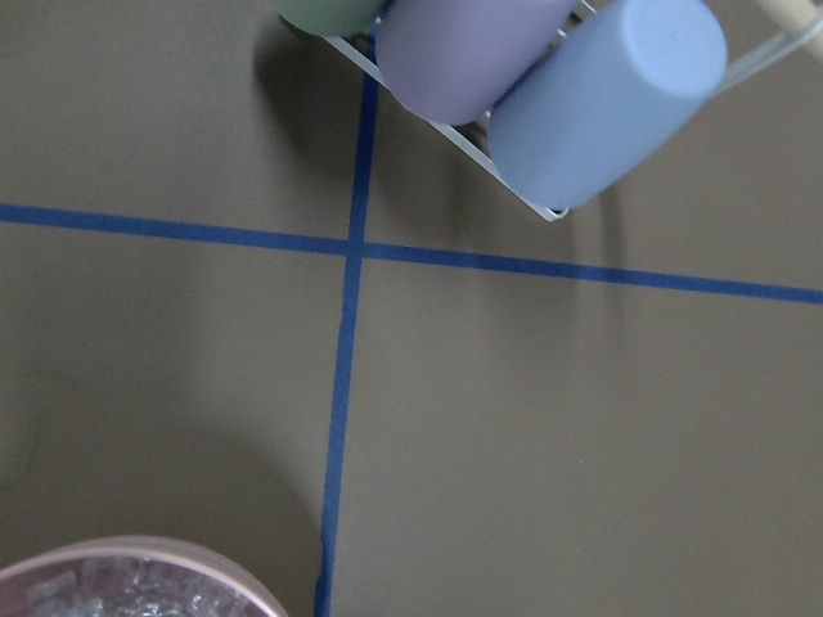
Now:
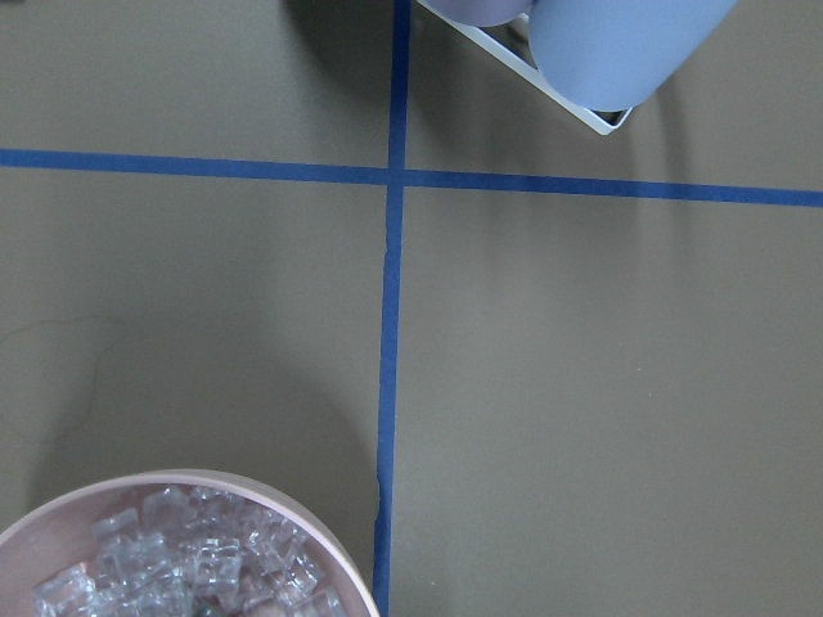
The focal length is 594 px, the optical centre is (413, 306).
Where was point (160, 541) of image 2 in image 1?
[99, 607]
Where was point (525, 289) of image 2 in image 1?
[471, 361]
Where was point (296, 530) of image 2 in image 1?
[238, 594]
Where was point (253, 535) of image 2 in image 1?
[196, 599]
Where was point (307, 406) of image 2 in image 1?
[256, 468]
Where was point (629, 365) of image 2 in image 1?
[564, 435]
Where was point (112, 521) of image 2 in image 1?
[48, 584]
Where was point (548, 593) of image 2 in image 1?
out of view
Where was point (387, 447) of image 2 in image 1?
[332, 510]
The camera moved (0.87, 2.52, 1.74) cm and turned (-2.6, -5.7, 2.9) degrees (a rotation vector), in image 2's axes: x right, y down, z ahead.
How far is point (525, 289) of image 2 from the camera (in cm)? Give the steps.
Same point in image 1: (471, 361)
Lens distortion: small
Without the rotation = (471, 361) rotated by (2.6, 5.7, -2.9) degrees = (533, 330)
Shift in y = 330 − 289 = 41 px
Pixels from centre = 330 − 306 = 24 px
Depth = (focal length × move down − pixels from centre × move ahead) ÷ shift = (594 × 2.52 − 24 × 1.74) ÷ 41 = (1496.88 − 41.76) ÷ 41 = 1455.12 ÷ 41 = 35.5 cm
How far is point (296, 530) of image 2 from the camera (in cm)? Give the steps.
Same point in image 1: (238, 594)
Lens distortion: small
Without the rotation = (238, 594) rotated by (2.6, 5.7, -2.9) degrees = (317, 562)
Shift in y = 562 − 530 = 32 px
Pixels from centre = 562 − 306 = 256 px
Depth = (focal length × move down − pixels from centre × move ahead) ÷ shift = (594 × 2.52 − 256 × 1.74) ÷ 32 = (1496.88 − 445.44) ÷ 32 = 1051.44 ÷ 32 = 32.9 cm
